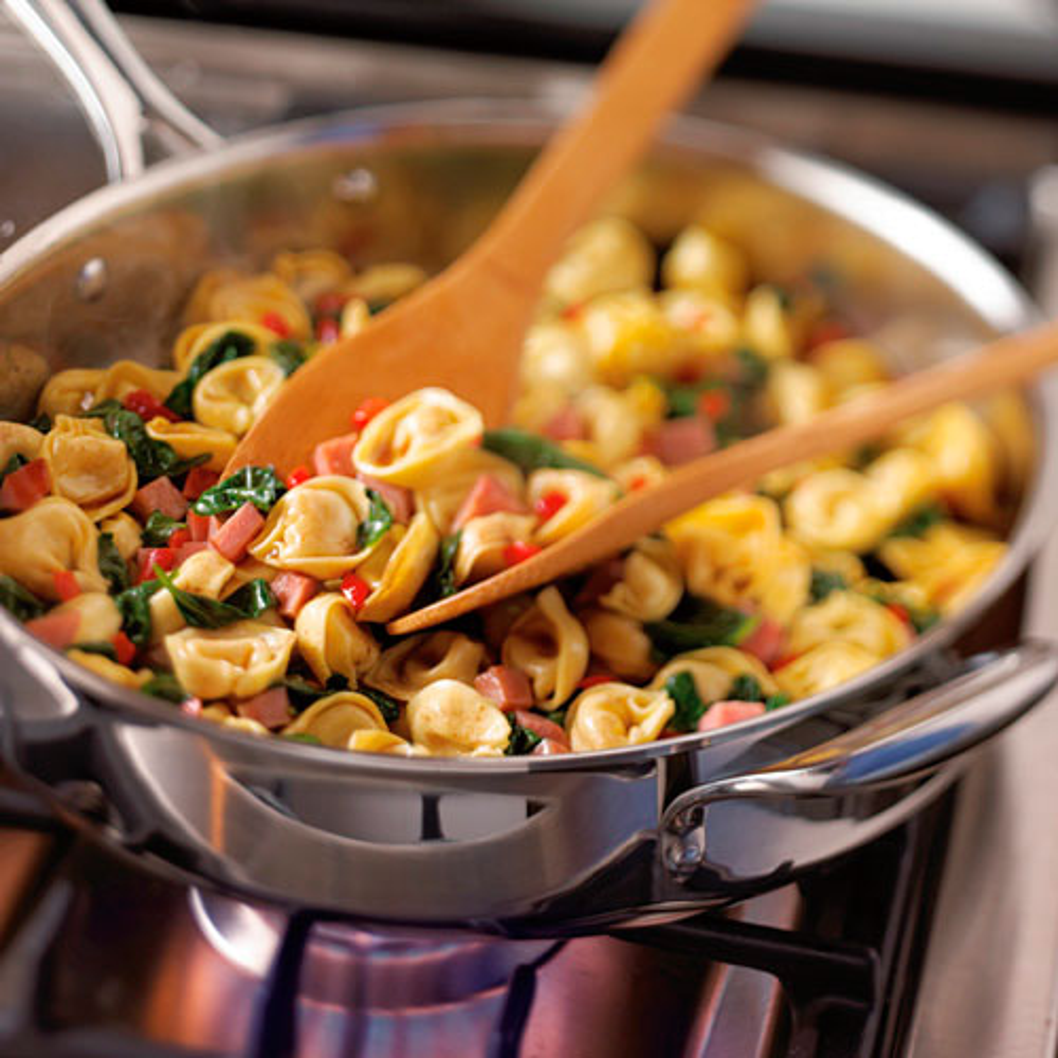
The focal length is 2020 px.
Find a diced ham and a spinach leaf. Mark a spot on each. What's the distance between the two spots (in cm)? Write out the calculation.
Diced ham: pixel (487, 500), depth ≈ 47.5 cm
Spinach leaf: pixel (534, 451), depth ≈ 50.4 cm
Difference across the image ≈ 1.7 cm
Depth difference = 50.4 - 47.5 = 2.9 cm
Straight-line distance = √(difference across the image² + depth difference²) = √(1.7² + 2.9²) = 3.4 cm
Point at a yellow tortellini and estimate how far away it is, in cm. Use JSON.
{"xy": [229, 659], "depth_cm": 43.6}
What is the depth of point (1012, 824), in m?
0.534
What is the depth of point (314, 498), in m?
0.451
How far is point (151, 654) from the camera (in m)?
0.437
